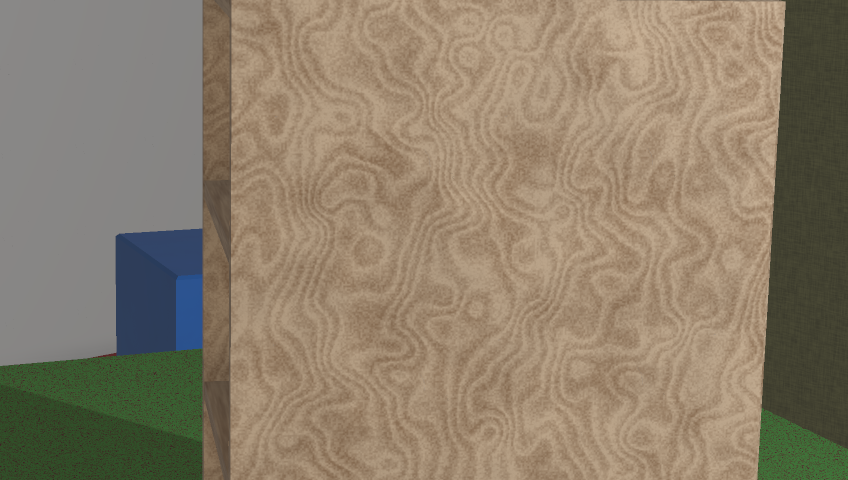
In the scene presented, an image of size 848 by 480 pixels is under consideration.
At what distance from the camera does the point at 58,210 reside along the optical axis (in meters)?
4.52

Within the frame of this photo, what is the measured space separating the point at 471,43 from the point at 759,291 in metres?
0.23

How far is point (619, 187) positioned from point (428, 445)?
0.610 ft

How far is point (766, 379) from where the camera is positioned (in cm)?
413.7

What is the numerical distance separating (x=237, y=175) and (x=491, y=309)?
16.7 cm

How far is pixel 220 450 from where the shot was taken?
1184mm

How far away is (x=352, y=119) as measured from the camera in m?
1.07

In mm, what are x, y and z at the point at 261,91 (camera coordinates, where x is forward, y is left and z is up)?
(1062, 90, 82)

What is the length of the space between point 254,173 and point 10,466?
0.64 metres

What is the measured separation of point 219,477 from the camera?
133.9 cm

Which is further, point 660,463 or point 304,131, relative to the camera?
point 660,463

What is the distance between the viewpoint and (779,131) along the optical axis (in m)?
4.03

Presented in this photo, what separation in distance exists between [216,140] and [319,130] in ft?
0.77

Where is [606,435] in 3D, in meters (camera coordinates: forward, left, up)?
(1.139, -0.108, -0.116)

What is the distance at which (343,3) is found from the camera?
3.479 feet

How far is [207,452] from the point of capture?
4.377 feet

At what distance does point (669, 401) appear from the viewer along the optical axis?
3.747ft

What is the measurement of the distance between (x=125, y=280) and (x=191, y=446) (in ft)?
2.41

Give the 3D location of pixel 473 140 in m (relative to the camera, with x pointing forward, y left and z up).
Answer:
(1.089, -0.028, 0.056)
